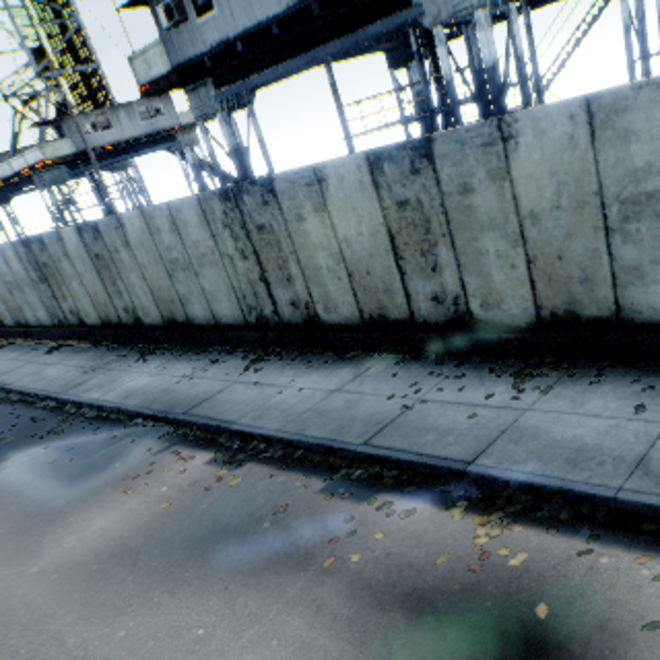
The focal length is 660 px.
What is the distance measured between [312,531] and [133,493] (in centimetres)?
389

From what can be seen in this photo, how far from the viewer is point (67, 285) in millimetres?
21104

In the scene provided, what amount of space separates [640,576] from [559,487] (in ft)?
4.64

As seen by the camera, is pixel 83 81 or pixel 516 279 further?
pixel 83 81

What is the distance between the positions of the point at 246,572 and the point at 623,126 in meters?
6.71

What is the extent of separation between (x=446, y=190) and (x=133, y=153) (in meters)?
36.6

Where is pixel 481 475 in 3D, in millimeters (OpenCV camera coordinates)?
(1763, 1694, 7343)

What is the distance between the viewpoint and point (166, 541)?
859cm

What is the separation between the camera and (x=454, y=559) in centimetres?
631

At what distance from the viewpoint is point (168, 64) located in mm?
19169

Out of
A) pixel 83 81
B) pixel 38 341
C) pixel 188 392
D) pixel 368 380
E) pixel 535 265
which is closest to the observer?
pixel 535 265

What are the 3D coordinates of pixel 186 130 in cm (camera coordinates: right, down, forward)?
(-885, -1227, 4539)

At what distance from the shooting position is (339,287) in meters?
12.4

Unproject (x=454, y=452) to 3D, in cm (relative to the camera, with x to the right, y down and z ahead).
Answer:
(156, 154, 794)

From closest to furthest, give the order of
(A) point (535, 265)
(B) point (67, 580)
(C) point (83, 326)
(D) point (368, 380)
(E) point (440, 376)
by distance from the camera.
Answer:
1. (B) point (67, 580)
2. (A) point (535, 265)
3. (E) point (440, 376)
4. (D) point (368, 380)
5. (C) point (83, 326)

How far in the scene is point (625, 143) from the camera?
25.6 ft

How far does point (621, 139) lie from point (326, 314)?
6519 millimetres

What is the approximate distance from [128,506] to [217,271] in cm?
639

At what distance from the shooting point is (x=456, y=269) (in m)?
10.3

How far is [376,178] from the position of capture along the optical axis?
10.7 m

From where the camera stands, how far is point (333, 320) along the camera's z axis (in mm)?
12930

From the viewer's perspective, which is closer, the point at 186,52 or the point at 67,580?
the point at 67,580

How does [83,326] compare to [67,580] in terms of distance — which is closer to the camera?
[67,580]
